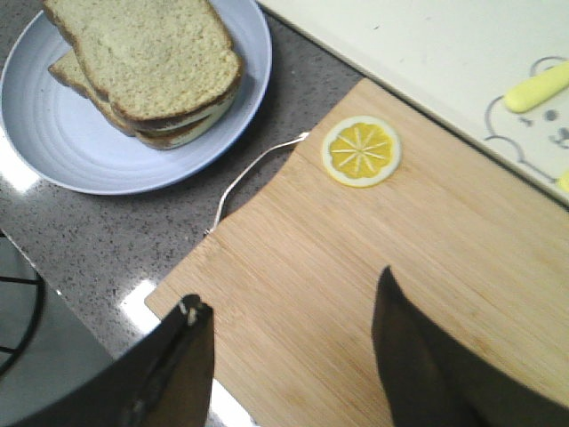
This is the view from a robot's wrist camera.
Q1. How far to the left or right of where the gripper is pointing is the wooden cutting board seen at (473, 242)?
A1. Roughly 12.5cm right.

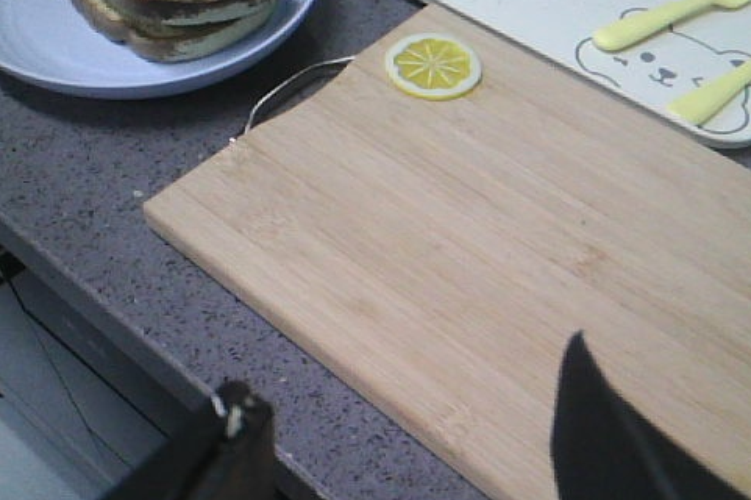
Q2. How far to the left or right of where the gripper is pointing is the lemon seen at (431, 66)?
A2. Roughly 1.7cm right.

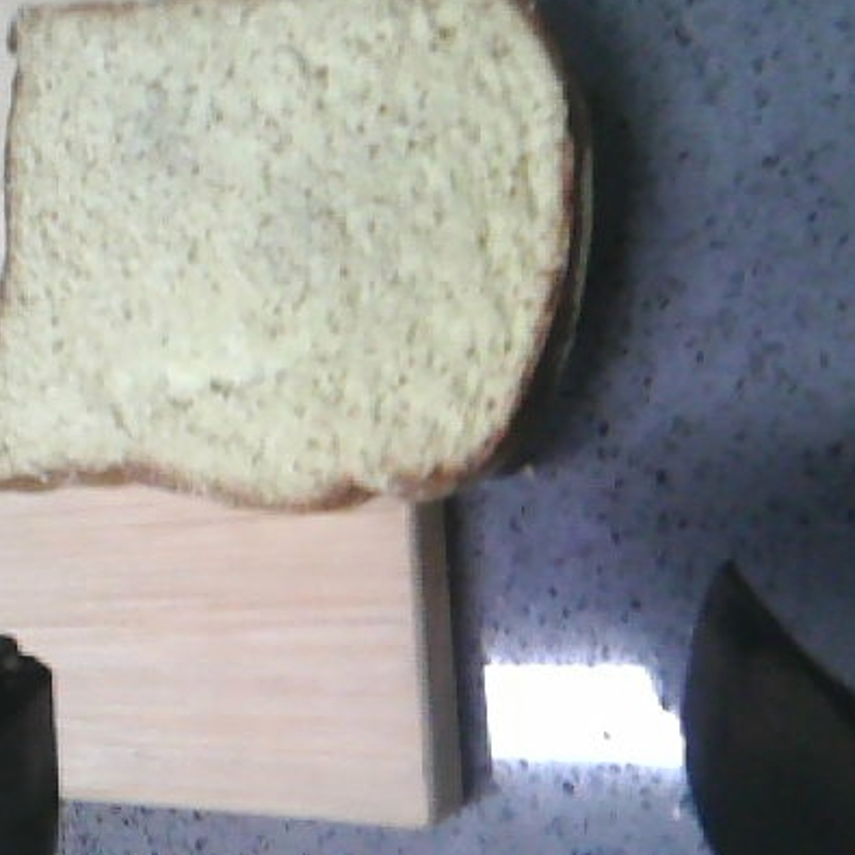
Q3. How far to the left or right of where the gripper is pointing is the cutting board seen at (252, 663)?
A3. Roughly 2.3cm left.

